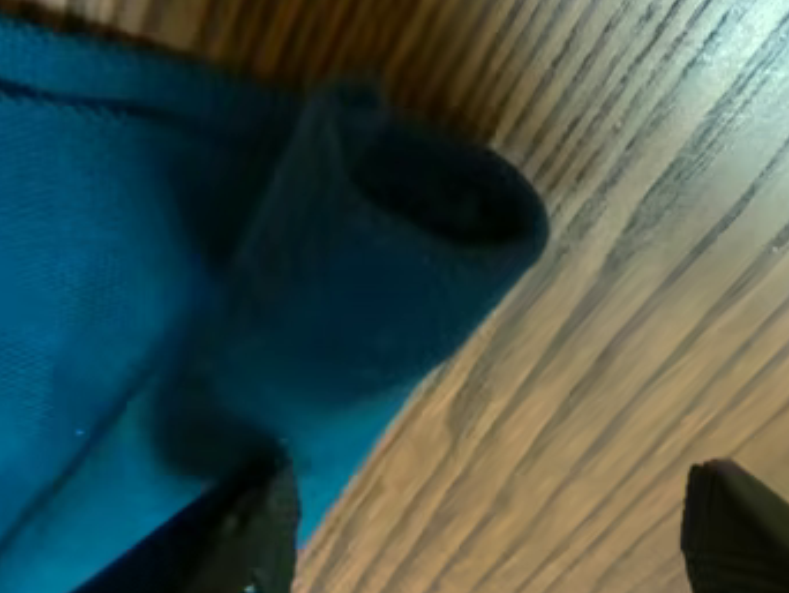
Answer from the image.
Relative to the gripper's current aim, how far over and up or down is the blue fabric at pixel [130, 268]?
0.052 m to the left; 0.020 m up

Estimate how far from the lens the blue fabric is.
0.108 m

